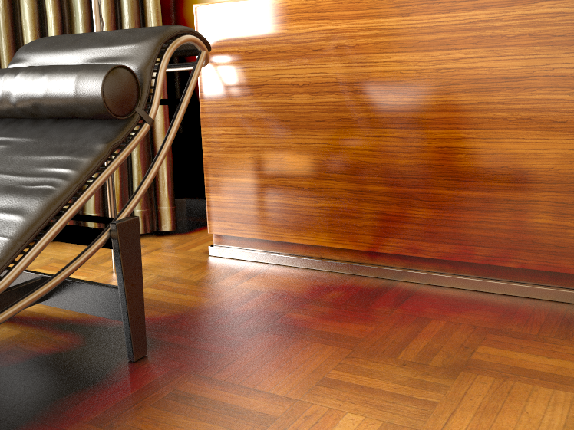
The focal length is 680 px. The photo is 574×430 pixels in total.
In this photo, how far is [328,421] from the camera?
4.45ft

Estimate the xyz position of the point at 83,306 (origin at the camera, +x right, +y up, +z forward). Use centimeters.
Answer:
(-51, -22, 172)

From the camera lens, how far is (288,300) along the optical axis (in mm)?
1997

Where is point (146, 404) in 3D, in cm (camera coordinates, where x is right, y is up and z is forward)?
(-29, -39, 146)

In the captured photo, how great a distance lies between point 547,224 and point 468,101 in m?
0.39

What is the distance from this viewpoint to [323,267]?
2245 millimetres

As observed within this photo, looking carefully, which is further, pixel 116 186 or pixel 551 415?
pixel 116 186

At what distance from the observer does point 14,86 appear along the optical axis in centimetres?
168

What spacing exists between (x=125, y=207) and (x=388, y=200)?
819 millimetres

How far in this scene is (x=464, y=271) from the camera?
6.62 feet

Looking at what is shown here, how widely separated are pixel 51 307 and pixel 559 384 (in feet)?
4.54

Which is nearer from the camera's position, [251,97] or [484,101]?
[484,101]

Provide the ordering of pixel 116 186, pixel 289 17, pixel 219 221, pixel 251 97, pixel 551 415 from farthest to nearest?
pixel 116 186 → pixel 219 221 → pixel 251 97 → pixel 289 17 → pixel 551 415

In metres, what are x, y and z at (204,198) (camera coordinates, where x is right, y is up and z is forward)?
(-0.36, 0.08, 3.00)

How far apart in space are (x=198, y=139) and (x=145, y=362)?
4.79 ft

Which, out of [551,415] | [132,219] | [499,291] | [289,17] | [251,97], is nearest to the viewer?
[551,415]

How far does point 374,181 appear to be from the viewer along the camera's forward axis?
2.07 meters

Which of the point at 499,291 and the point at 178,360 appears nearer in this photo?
the point at 178,360

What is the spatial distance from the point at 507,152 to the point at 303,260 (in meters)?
0.77

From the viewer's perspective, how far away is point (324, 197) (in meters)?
2.17

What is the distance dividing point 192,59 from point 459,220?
1.45m

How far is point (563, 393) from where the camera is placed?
4.64 feet

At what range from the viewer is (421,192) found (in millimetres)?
1999
